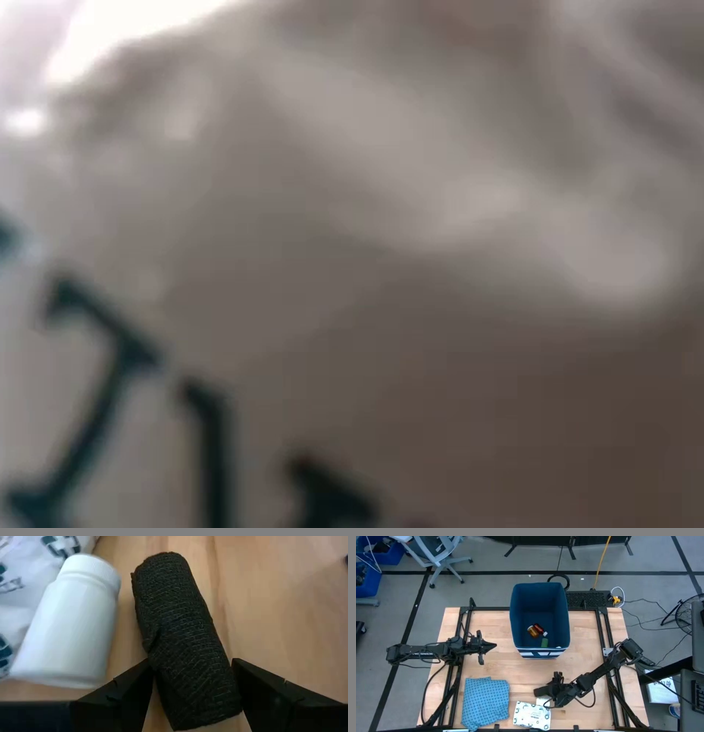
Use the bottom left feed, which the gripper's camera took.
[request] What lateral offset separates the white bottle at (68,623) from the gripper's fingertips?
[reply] Left by 61 mm
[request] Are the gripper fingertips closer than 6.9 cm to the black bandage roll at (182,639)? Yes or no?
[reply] Yes
